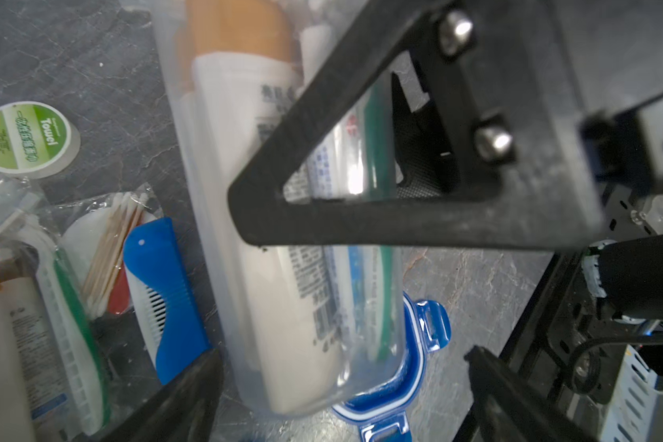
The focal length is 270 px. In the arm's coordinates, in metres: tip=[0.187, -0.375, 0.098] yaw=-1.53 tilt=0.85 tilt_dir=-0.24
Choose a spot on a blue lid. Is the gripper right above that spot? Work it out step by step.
Blue lid: pixel (376, 409)
Where the gripper would land: (303, 334)
Error right in the picture: about 0.043 m
Error up in the picture: about -0.039 m
Picture right, in the arm's axes = (cos(yaw), sin(yaw)) = (cos(-1.53), sin(-1.53)) = (0.041, -0.999)
Picture up, in the arm's axes = (-sin(yaw), cos(yaw)) = (0.999, 0.041)
Move = error right * picture right + error up * picture up = 0.043 * (0.041, -0.999) + (-0.039) * (0.999, 0.041) = (-0.037, -0.045) m
Goal = tip + move = (0.187, -0.375) + (-0.037, -0.045) = (0.150, -0.420) m
Distance to move = sqrt((-0.037)^2 + (-0.045)^2) = 0.058 m
Lined up (within 0.02 m)? 0.058 >= 0.02, so no
